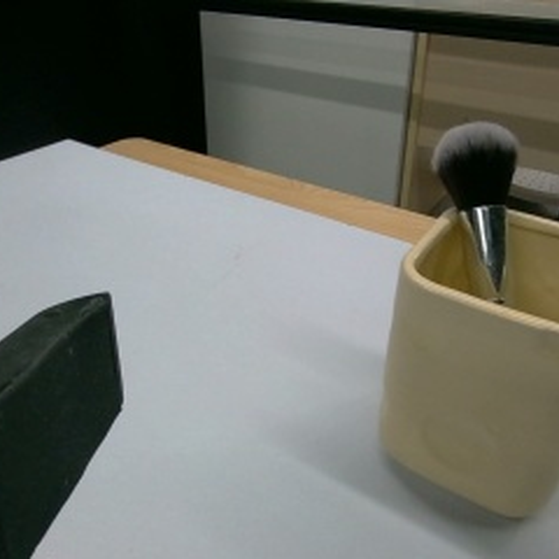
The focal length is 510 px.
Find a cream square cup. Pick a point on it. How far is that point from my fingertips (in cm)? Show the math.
Where the fingertips would meet: at (348, 309), depth ≈ 11.2 cm
Cream square cup: at (483, 422), depth ≈ 19.2 cm
Ahead = object depth - fingertip depth = 19.2 - 11.2 = 8.0 cm
Right of the fingertips ≈ 5.8 cm
Down from the fingertips ≈ 4.8 cm
Total distance = sqrt(ahead^2 + right^2 + down^2) = sqrt(8.0^2 + 5.8^2 + 4.8^2) = 11.0 cm
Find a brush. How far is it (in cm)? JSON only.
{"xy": [476, 152], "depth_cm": 21.1}
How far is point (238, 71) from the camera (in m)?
1.717
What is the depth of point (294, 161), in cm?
176.6
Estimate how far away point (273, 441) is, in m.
0.257
